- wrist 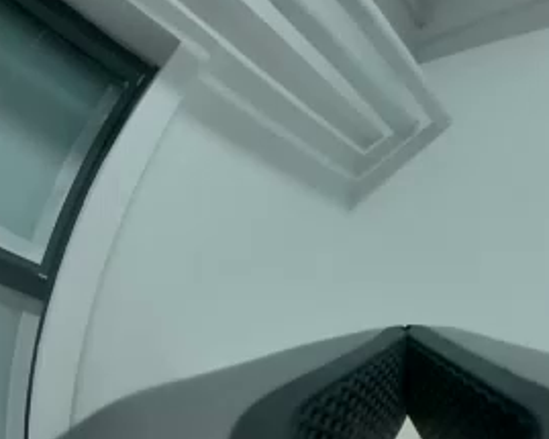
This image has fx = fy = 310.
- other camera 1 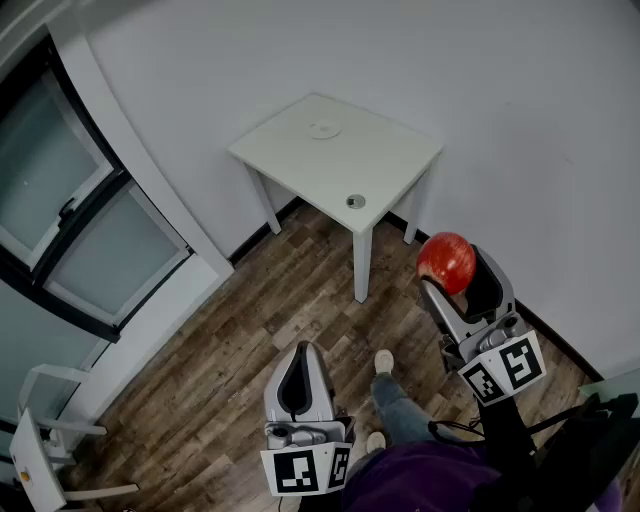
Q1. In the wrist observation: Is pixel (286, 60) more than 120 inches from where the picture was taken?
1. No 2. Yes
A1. 1

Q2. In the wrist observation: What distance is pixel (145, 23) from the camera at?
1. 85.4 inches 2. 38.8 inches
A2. 2

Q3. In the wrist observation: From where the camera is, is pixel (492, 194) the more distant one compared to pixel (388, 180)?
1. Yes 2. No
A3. 2

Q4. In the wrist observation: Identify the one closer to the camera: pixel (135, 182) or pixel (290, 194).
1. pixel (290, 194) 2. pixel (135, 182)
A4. 2

